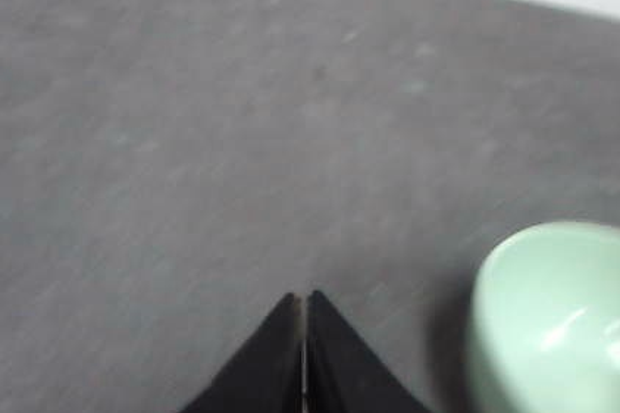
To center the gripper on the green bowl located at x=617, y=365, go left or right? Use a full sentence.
From the hand's current position, the green bowl located at x=617, y=365 is to the right.

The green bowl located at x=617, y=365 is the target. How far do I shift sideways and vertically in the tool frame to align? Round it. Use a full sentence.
The alignment correction needed for the green bowl located at x=617, y=365 in the gripper's own frame is 14 centimetres right and 12 centimetres down.

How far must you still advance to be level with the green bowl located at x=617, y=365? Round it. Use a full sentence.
For the fingertips to be even with the green bowl located at x=617, y=365, the arm must advance 14 centimetres.

